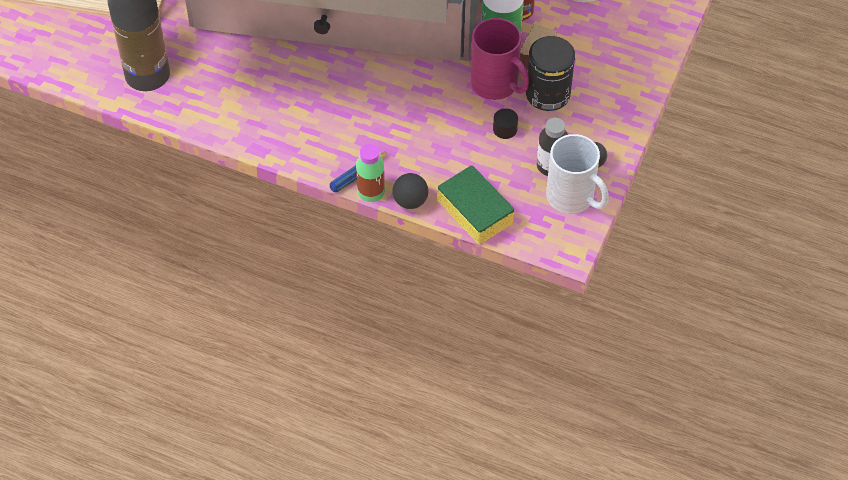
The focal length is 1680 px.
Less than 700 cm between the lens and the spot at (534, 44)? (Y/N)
Y
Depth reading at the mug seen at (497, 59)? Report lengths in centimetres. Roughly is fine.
269 cm
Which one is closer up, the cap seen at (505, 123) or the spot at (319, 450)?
the cap seen at (505, 123)
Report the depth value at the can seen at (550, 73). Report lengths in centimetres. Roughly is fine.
268 cm
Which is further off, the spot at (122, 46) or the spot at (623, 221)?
the spot at (623, 221)
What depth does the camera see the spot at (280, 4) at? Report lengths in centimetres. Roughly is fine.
276 cm
